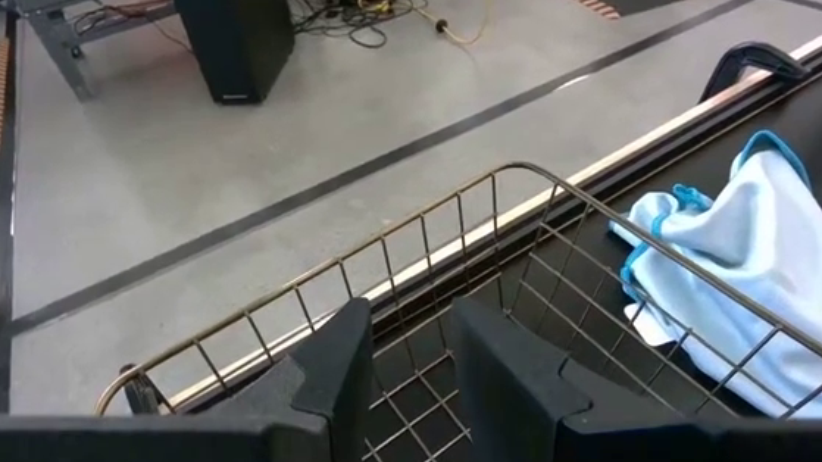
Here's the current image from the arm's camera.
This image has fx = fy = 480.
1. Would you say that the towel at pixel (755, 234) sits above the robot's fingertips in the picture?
Yes.
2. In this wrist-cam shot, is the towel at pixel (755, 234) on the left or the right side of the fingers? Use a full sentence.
The towel at pixel (755, 234) lies to the gripper's right.
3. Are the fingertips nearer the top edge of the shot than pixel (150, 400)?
Yes.
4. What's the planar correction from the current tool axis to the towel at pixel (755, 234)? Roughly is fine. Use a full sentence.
The sideways and vertical offset from the gripper's axis to the towel at pixel (755, 234) is 0.25 metres right and 0.05 metres down.
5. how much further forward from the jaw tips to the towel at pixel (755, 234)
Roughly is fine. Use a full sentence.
The axial distance from the jaws to the towel at pixel (755, 234) is 0.21 metres.
